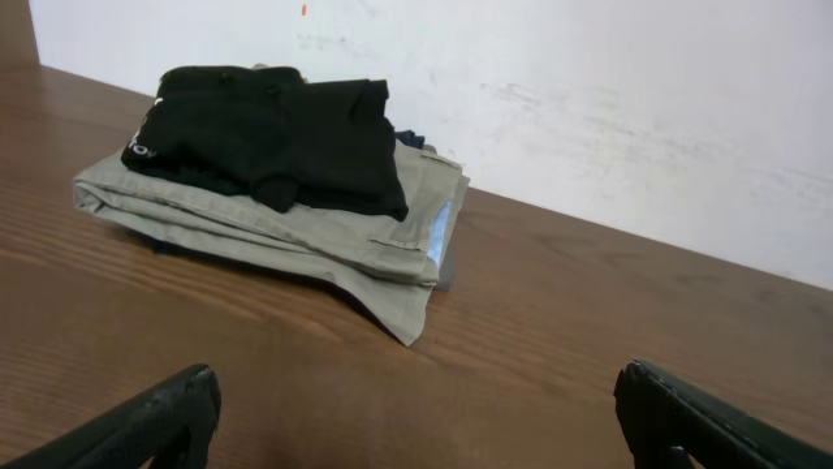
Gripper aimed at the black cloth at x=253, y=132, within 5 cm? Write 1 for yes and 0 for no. 0
